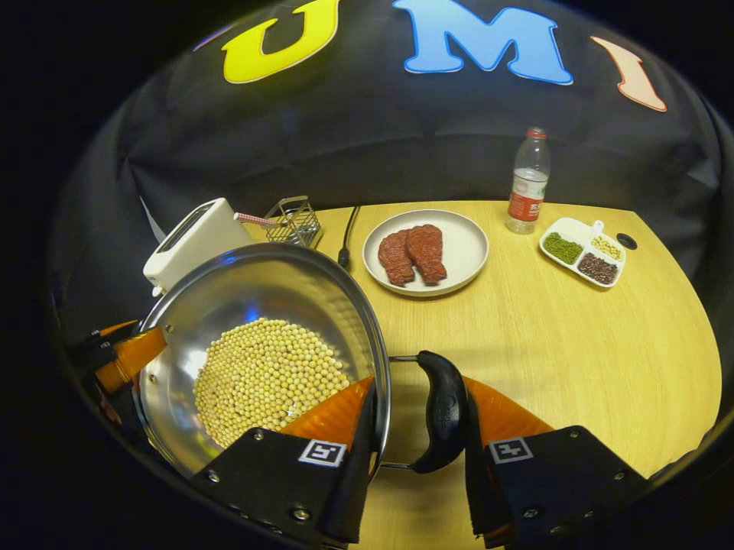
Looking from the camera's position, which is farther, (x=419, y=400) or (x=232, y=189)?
(x=232, y=189)

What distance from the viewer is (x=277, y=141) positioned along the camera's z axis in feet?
1.526

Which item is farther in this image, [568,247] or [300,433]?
[568,247]

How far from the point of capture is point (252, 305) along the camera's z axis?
0.242 m

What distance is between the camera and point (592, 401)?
0.156 meters

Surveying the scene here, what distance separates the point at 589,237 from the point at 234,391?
1.971 ft

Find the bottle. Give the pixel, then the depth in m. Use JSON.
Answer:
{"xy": [529, 183], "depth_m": 0.312}

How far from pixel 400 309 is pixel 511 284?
0.579 ft

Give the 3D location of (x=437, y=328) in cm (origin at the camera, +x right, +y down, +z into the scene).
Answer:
(9.3, 8.2, 31.0)

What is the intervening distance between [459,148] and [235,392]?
0.579 meters

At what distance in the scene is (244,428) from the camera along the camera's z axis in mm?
157

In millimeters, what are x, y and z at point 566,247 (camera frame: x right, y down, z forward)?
(345, -59, 322)

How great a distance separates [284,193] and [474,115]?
1.607ft

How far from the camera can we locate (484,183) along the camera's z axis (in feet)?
1.540

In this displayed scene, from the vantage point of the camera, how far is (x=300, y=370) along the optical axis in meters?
0.197

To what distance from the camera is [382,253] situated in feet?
1.324

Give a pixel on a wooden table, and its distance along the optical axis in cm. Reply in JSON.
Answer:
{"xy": [579, 344], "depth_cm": 21.7}

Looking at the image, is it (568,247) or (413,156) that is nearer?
(568,247)

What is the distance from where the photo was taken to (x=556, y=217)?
404 millimetres
